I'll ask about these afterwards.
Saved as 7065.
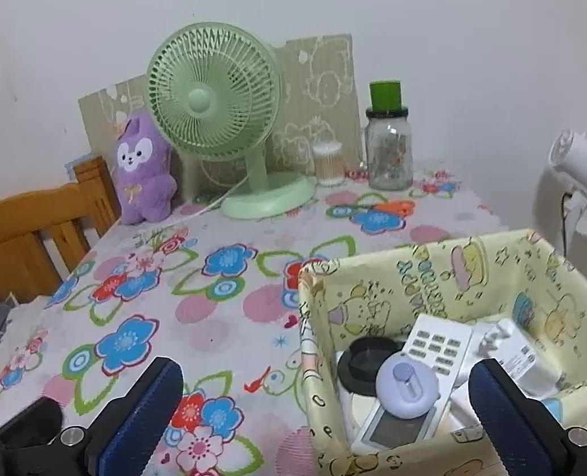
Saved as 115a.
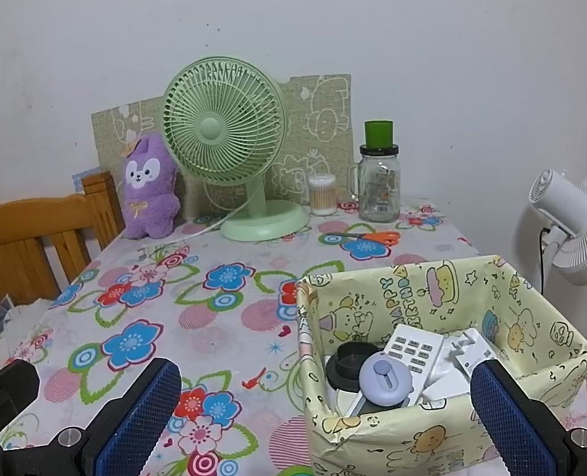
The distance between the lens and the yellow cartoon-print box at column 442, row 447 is 16.2 cm.
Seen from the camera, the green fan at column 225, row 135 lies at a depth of 51.1 cm.
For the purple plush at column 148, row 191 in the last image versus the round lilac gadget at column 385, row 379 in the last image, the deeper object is the purple plush.
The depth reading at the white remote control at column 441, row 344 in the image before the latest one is 22.2 cm.
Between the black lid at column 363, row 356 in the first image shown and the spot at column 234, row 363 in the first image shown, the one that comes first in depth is the black lid at column 363, row 356 in the first image shown.
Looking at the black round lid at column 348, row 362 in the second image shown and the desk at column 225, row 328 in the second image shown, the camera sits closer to the black round lid.
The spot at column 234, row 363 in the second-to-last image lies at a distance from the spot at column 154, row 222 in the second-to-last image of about 43.2 cm.
